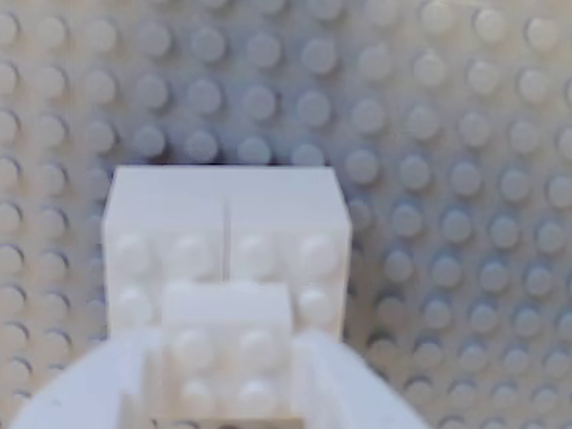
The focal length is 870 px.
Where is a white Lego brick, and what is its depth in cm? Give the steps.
Location: (228, 332)
Edges: (220, 283), (220, 417)
Size in the image = 417 - 283 = 134 px
True size ≈ 1.8 cm
Depth = focal length · true size / size in the image = 870 · 1.8 / 134 = 11.7 cm
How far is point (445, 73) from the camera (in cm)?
12.2
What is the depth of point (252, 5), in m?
0.12
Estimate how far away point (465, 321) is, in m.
0.14
